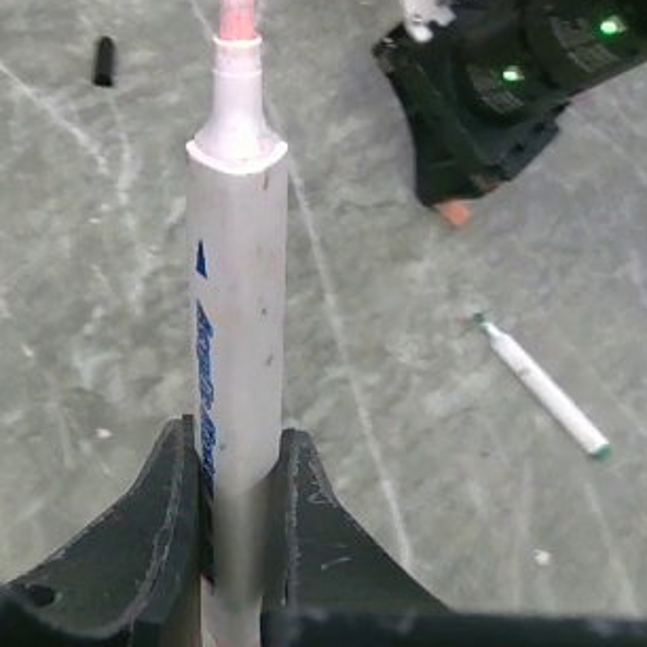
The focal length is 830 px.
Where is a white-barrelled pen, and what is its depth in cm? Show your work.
Location: (521, 362)
Edge pixels: (475, 315), (606, 456)
Size in pixels = √((606 − 475)² + (456 − 315)²) = 192 px
Real size ≈ 11.2 cm
Distance from the camera = focal length × real size ÷ size in pixels = 830 × 11.2 ÷ 192 = 48.4 cm
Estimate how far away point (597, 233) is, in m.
0.56
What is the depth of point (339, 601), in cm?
7.4
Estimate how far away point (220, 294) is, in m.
0.10
